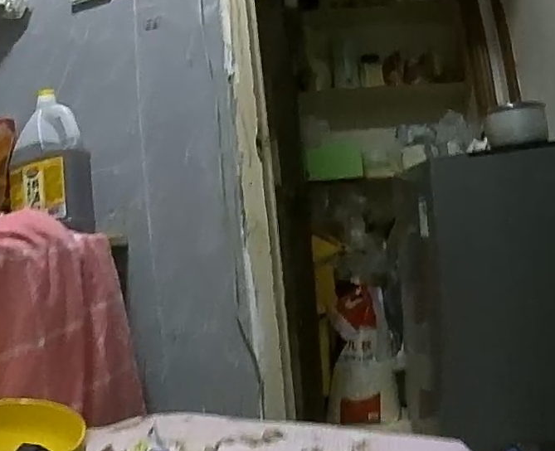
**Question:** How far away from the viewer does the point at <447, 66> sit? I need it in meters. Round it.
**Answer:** About 2.03 meters.

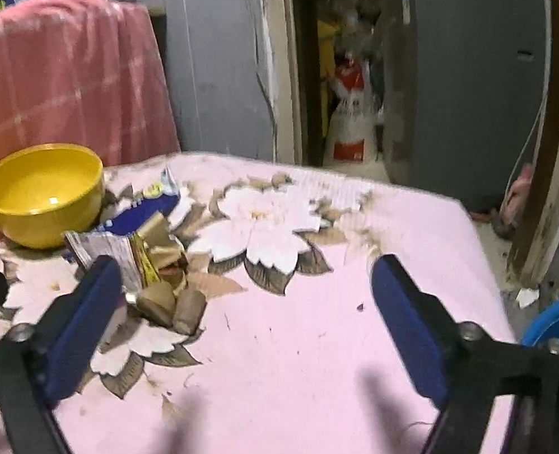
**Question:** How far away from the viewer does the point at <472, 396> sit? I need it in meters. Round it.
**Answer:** About 0.06 meters.

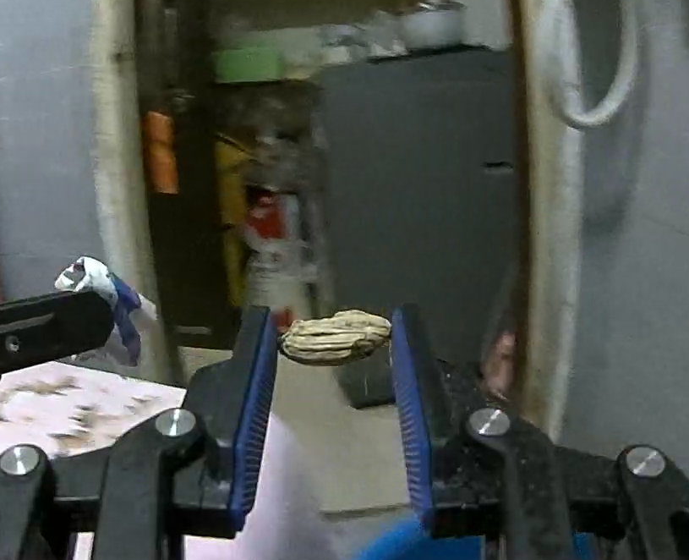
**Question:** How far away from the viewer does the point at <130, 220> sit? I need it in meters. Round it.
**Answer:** About 0.78 meters.

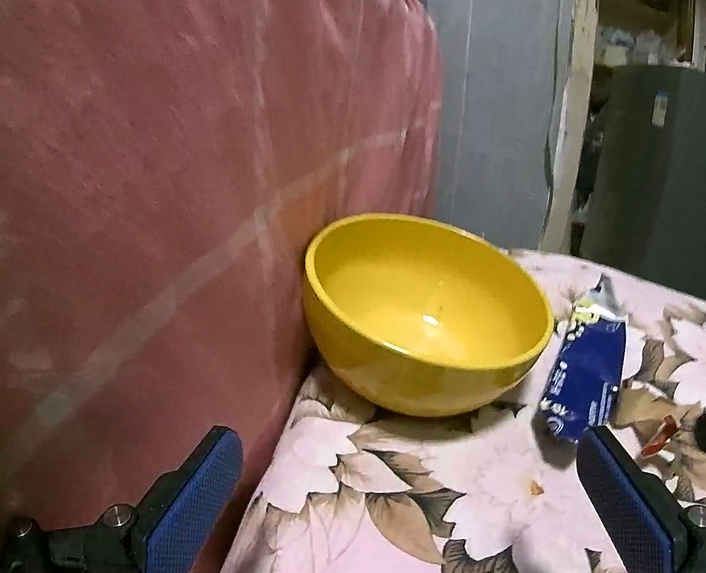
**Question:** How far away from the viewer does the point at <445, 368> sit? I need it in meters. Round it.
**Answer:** About 0.16 meters.

